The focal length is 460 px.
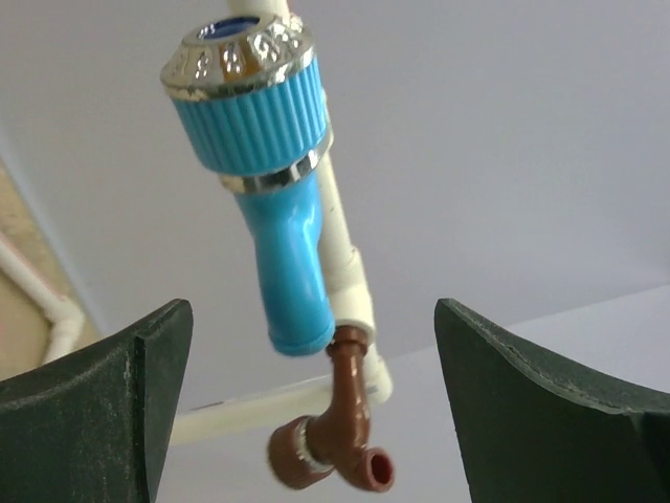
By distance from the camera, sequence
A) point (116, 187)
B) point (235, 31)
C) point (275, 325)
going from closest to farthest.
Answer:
1. point (235, 31)
2. point (275, 325)
3. point (116, 187)

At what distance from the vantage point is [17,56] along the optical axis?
1.701 feet

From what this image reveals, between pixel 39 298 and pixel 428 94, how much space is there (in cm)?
53.1

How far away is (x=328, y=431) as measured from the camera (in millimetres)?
245

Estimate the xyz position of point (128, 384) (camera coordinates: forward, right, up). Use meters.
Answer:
(0.096, -0.045, -0.029)

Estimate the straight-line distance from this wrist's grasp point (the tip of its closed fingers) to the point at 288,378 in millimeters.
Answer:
639

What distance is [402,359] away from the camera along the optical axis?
2.472 ft

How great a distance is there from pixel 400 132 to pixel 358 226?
0.14 meters

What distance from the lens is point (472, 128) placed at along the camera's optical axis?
599 mm

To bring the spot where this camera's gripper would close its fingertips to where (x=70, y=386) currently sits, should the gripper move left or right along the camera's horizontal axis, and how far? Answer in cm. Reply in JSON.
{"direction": "left", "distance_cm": 3.7}

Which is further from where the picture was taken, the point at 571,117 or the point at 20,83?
the point at 571,117

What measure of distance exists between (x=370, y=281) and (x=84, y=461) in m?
0.62

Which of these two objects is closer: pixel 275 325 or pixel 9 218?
pixel 275 325

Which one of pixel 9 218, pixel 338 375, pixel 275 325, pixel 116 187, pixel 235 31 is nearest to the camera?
pixel 235 31

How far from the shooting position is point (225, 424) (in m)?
0.43

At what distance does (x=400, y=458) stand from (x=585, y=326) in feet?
1.25

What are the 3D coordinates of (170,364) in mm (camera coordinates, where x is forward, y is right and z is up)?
(124, -46, -31)

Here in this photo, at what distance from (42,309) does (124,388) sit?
1.771 ft

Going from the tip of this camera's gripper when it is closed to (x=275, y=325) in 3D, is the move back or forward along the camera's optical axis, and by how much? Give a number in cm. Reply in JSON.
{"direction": "back", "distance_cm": 2.0}

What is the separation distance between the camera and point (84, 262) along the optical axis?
2.062ft

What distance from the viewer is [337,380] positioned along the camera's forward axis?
26.2 centimetres

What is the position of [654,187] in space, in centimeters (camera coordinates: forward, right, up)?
(66.5, 45.8, 9.2)

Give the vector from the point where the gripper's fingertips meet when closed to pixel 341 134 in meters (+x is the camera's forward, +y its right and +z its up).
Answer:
(0.442, 0.016, 0.168)

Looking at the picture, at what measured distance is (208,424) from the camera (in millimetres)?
429

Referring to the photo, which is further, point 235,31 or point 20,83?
point 20,83

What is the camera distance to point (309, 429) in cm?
25.7

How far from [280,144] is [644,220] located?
74.9cm
